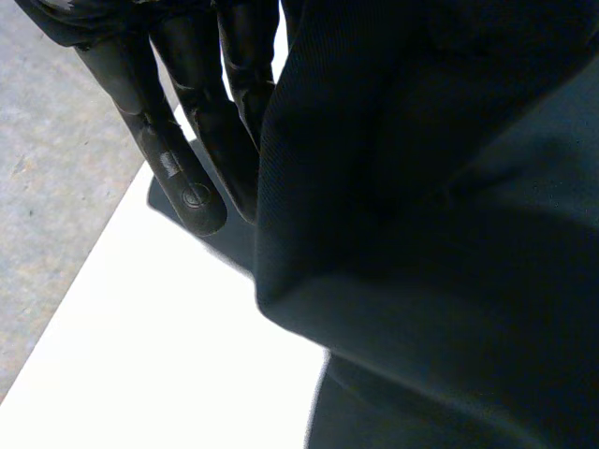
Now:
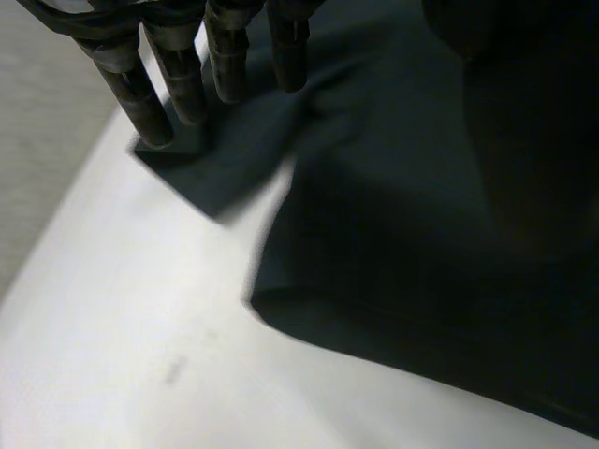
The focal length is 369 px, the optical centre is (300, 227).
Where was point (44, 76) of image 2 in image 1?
[57, 131]
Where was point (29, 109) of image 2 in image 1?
[38, 171]
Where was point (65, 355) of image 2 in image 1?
out of view
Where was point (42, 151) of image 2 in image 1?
[53, 219]
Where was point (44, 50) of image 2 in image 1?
[58, 102]
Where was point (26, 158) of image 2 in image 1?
[33, 229]
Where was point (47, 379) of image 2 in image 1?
out of view
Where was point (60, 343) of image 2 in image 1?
out of view
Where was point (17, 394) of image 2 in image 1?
out of view
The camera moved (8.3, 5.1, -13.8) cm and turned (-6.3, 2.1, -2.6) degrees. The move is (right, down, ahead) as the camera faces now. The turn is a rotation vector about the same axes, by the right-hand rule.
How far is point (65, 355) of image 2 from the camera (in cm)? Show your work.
Match in image 1: out of view, so can't triangulate
Depth by eye ≈ 46.4 cm
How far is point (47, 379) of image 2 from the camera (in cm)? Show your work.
Match in image 1: out of view, so can't triangulate
Depth by eye ≈ 46.8 cm
